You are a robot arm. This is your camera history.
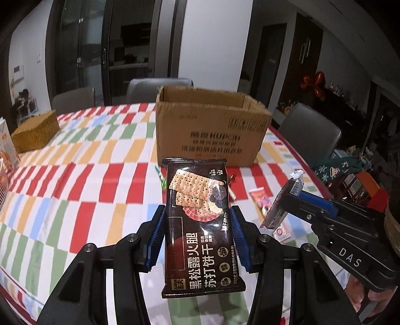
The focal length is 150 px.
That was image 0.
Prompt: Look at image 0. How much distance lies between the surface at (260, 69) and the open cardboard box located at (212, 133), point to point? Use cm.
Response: 356.8

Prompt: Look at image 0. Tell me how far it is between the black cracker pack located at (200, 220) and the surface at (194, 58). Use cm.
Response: 145.5

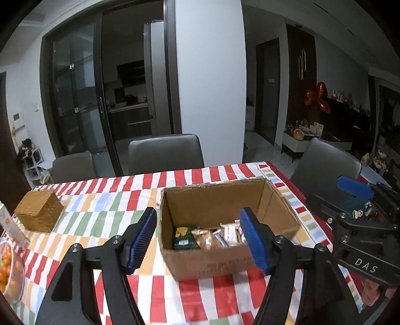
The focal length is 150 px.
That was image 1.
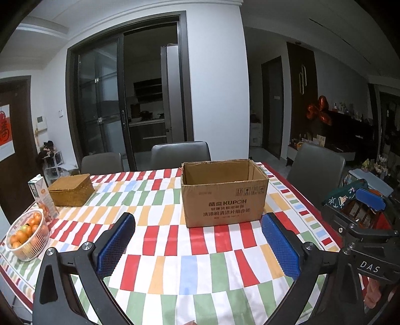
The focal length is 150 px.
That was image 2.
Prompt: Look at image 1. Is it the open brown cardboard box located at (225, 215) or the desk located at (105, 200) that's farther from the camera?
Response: desk

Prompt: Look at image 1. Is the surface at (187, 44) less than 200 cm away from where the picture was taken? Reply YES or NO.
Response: YES

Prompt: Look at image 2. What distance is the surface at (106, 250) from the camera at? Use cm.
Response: 6.9

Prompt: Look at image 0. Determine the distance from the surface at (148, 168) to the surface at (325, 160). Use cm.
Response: 77.9

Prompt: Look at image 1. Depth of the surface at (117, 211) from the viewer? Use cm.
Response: 45.6

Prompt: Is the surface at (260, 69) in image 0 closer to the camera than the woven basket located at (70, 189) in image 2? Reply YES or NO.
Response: NO

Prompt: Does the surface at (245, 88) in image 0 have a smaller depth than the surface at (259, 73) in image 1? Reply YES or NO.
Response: NO

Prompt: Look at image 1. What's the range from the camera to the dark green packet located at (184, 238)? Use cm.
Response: 32.0

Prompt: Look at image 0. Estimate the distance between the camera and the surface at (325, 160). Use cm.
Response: 56.6

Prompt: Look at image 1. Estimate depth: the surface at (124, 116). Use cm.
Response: 298.5

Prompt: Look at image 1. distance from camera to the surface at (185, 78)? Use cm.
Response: 111.1

